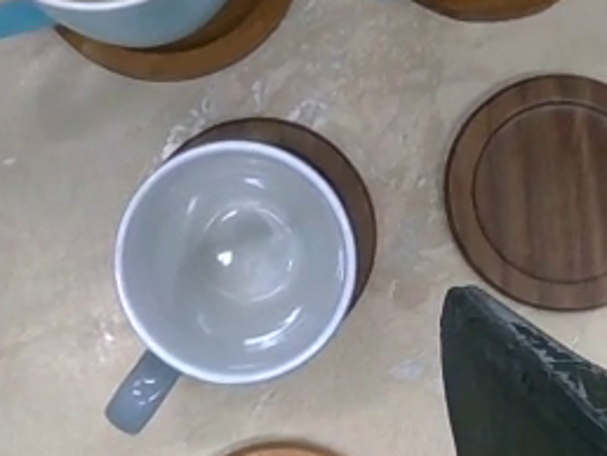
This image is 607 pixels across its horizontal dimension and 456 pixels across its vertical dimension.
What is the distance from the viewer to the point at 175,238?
0.312 m

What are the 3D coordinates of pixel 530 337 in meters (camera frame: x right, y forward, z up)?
(0.029, 0.121, -0.014)

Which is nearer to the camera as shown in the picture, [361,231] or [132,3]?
[132,3]

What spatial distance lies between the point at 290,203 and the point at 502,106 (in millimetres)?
95

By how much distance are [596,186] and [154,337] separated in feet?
0.605

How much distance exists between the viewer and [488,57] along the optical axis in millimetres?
358

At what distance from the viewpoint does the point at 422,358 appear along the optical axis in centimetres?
35.6

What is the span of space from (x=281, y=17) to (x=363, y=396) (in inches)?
5.84

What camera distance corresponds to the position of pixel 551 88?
1.153 feet

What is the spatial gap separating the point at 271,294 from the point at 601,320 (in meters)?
0.127

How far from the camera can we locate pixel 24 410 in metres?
0.353

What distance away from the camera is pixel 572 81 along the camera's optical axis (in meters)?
0.352

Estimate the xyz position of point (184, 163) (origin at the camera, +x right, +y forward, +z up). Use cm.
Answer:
(-3.5, 26.3, 1.9)

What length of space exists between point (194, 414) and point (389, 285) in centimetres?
8.9

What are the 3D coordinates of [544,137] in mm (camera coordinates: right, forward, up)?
(92, 352, 35)

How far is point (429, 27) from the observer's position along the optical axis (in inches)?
14.10

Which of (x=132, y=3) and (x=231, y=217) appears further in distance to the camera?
(x=231, y=217)

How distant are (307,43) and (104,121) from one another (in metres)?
0.085

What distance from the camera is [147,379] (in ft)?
0.910

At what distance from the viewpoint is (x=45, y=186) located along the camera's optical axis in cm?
35.4
